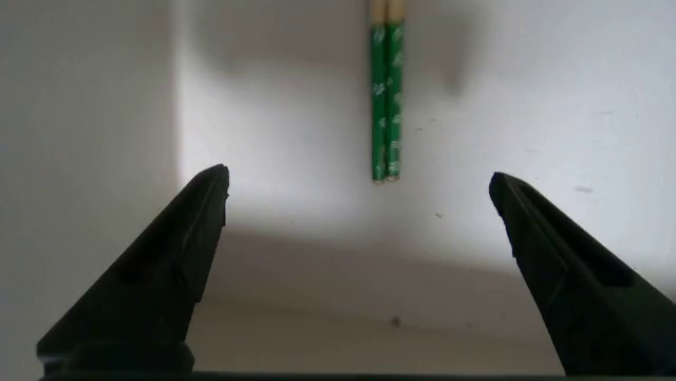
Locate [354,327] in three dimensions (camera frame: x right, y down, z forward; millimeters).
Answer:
(11, 89, 220)

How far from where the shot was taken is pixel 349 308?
0.733ft

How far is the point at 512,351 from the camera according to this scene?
224 millimetres

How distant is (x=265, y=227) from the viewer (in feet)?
0.650

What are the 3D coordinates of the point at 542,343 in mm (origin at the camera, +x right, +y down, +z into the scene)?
(139, 105, 230)

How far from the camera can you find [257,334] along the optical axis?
0.670 feet

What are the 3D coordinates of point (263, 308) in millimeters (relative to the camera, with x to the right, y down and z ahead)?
(-47, 77, 219)

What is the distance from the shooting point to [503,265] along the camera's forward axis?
0.204 m

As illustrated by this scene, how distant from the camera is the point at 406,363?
208mm

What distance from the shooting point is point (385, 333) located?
220 millimetres

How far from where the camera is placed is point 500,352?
223 mm

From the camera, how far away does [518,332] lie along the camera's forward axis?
22.8cm
